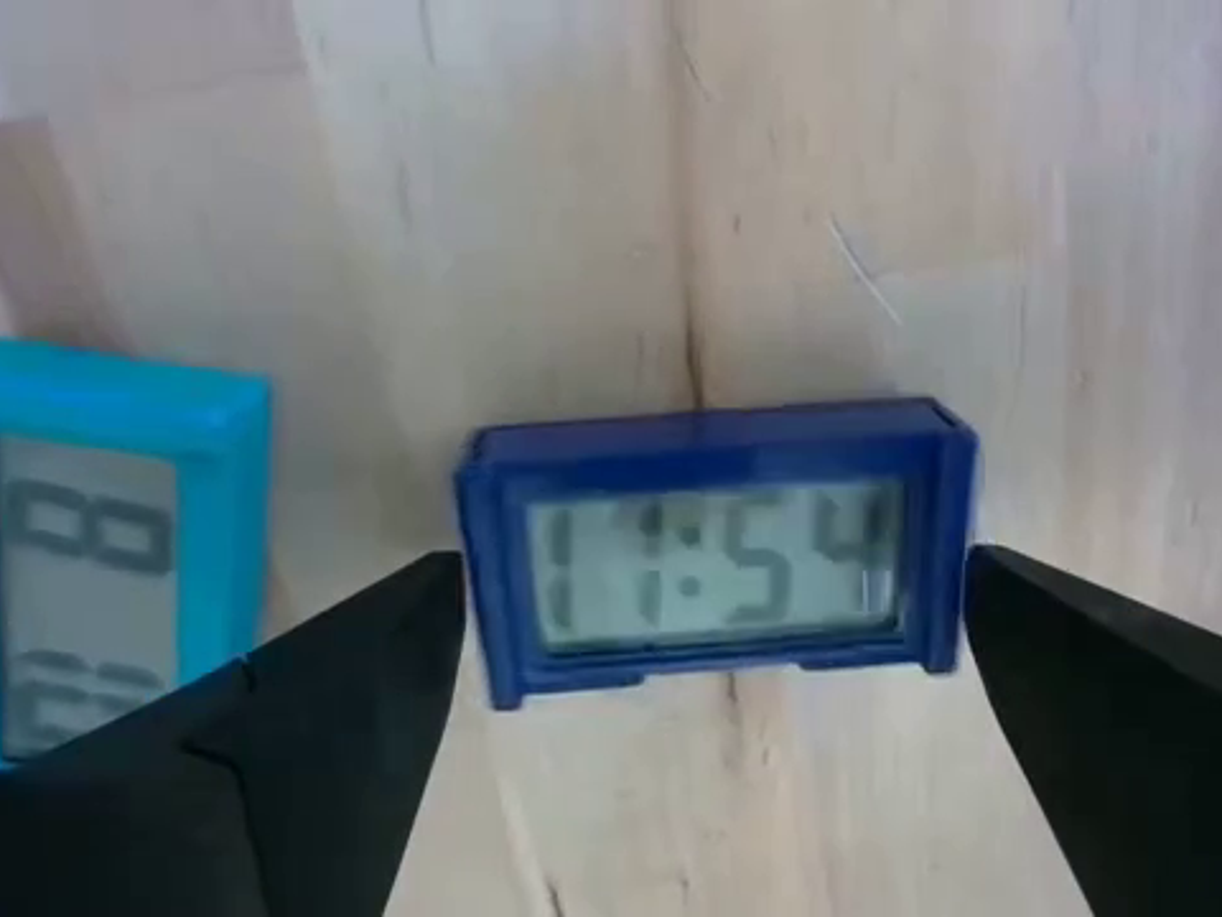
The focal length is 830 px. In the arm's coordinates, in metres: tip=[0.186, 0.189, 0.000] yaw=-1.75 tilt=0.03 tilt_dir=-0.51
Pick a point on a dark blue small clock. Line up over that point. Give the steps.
Dark blue small clock: pixel (711, 587)
Where the gripper would land: (735, 593)
Error right in the image ≈ -0.003 m
Error up in the image ≈ 0.002 m
Image right, in the arm's axes = (cos(yaw), sin(yaw)) = (cos(-1.75), sin(-1.75)) = (-0.178, -0.984)
Image up, in the arm's axes = (-sin(yaw), cos(yaw)) = (0.984, -0.178)
Move = error right * image right + error up * image up = -0.003 * (-0.178, -0.984) + 0.002 * (0.984, -0.178) = (0.003, 0.003) m
Goal = tip + move = (0.186, 0.189) + (0.003, 0.003) = (0.189, 0.192) m
Distance to move = sqrt(0.003^2 + 0.003^2) = 0.004 m
Lined up already (within 0.02 m)? 0.004 < 0.02, so yes
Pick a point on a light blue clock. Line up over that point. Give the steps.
Light blue clock: pixel (70, 541)
Where the gripper would land: (735, 593)
Error right in the image ≈ -0.082 m
Error up in the image ≈ 0.011 m
Image right, in the arm's axes = (cos(yaw), sin(yaw)) = (cos(-1.75), sin(-1.75)) = (-0.178, -0.984)
Image up, in the arm's axes = (-sin(yaw), cos(yaw)) = (0.984, -0.178)
Move = error right * image right + error up * image up = -0.082 * (-0.178, -0.984) + 0.011 * (0.984, -0.178) = (0.025, 0.079) m
Goal = tip + move = (0.186, 0.189) + (0.025, 0.079) = (0.211, 0.268) m
Distance to move = sqrt(0.025^2 + 0.079^2) = 0.083 m
Lined up already (within 0.02 m)? 0.083 >= 0.02, so no
